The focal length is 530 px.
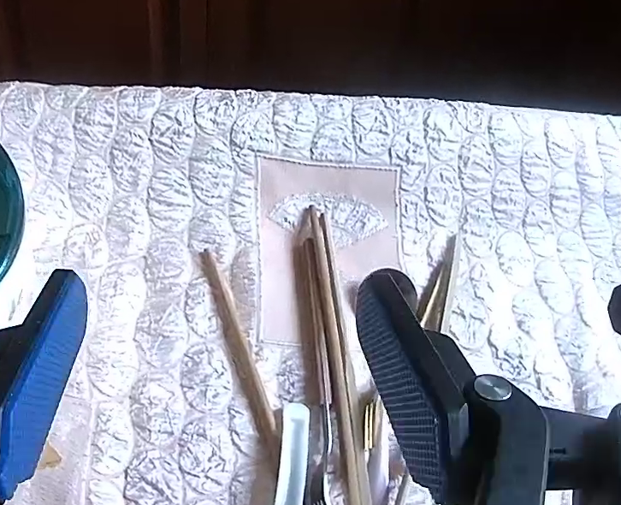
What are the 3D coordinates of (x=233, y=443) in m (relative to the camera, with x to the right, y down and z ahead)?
(-0.038, 0.105, 0.272)

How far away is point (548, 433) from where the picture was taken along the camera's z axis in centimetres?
7.5

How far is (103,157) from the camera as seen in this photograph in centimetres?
33.6

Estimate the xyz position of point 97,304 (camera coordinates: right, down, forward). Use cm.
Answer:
(-12.9, 3.5, 30.5)

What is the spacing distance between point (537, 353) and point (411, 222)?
13.0 cm

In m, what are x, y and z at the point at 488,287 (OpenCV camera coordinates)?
(0.125, 0.027, 0.355)

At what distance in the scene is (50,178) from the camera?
1.071 ft

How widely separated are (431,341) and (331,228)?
0.261 meters

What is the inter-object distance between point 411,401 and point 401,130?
30.3 centimetres

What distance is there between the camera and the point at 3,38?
696 millimetres

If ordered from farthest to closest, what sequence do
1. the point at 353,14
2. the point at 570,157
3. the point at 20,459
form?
the point at 353,14 → the point at 570,157 → the point at 20,459

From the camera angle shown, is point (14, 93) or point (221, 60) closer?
point (14, 93)

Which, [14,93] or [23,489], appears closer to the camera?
[23,489]

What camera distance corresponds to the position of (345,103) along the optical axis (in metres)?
0.371

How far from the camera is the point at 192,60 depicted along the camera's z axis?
0.814 metres

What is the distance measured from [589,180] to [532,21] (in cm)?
63.2

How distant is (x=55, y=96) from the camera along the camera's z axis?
1.083 ft

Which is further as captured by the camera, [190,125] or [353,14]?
[353,14]

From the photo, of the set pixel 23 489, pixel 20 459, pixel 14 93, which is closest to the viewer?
pixel 20 459

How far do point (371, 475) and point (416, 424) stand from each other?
20.5cm

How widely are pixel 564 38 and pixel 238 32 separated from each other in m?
0.655

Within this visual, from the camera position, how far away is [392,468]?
277mm

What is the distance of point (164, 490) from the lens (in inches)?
9.77
